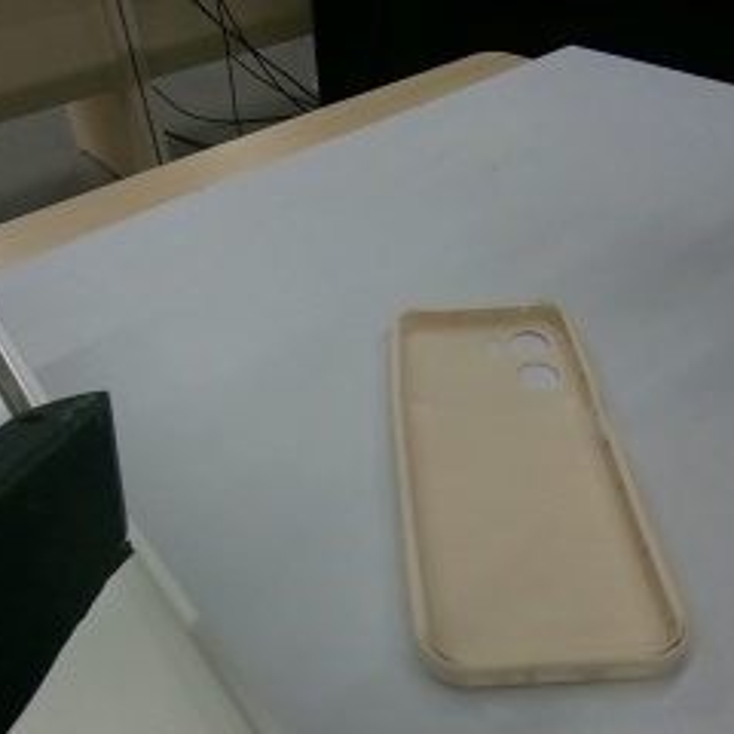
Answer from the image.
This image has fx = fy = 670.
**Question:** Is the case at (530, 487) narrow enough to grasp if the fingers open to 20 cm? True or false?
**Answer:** True

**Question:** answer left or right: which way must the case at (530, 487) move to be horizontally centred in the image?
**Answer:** left

